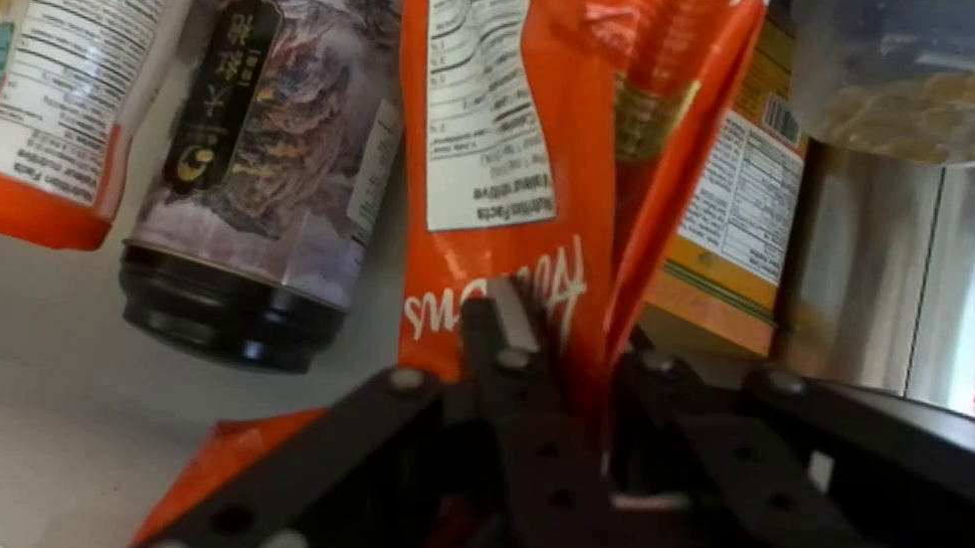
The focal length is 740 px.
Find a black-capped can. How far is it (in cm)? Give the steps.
Pixel: (262, 159)
Endpoints: (180, 115), (385, 191)
Size in the image = √((385 − 180)² + (191 − 115)²) = 219 px
Actual size ≈ 8.5 cm
Depth = focal length × actual size ÷ size in the image = 740 × 8.5 ÷ 219 = 28.7 cm
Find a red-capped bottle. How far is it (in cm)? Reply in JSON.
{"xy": [57, 57], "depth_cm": 24.4}
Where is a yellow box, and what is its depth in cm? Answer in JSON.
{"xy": [726, 219], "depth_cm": 22.9}
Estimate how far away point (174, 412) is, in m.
0.349
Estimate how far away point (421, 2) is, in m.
0.187
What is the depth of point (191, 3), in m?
0.279
